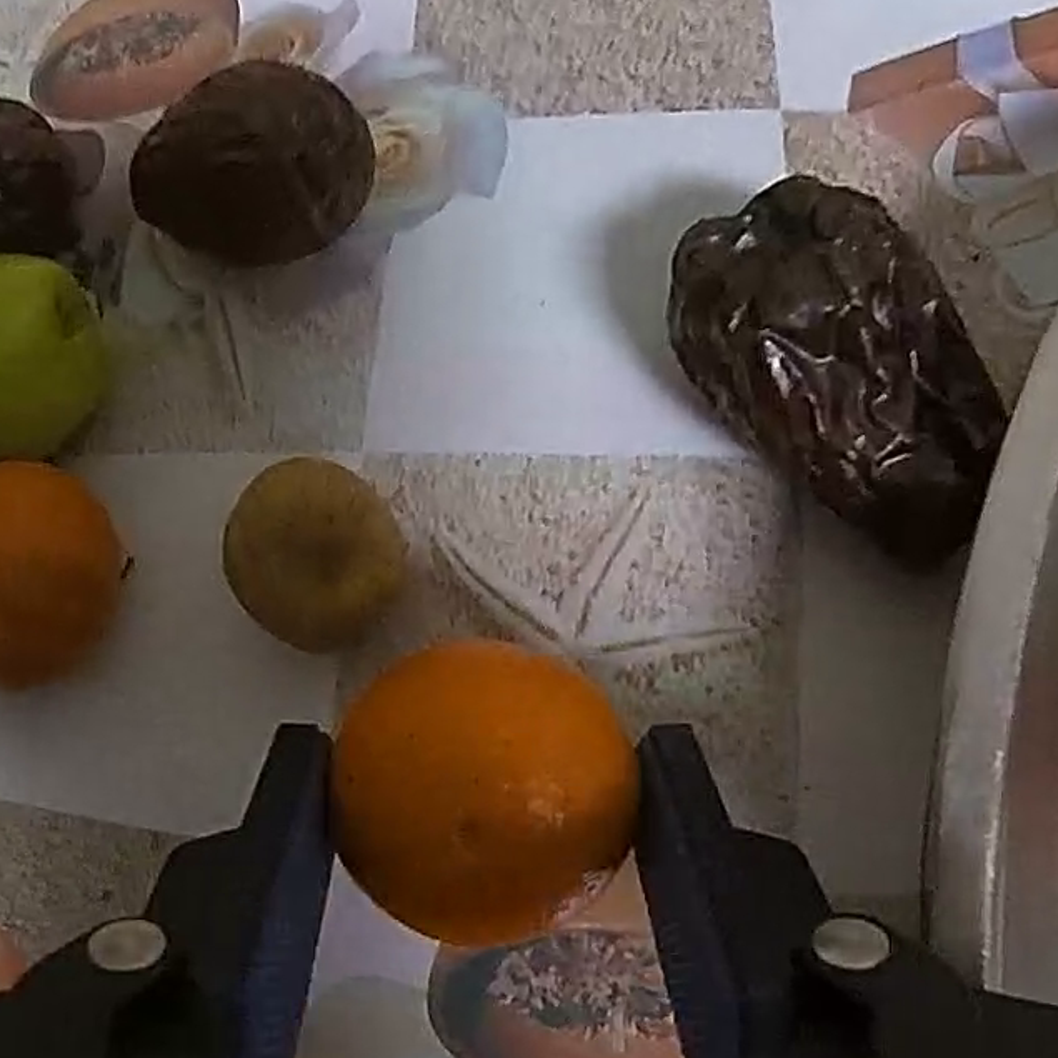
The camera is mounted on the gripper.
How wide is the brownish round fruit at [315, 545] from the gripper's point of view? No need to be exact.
1 inch

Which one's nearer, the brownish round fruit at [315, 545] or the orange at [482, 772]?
The orange

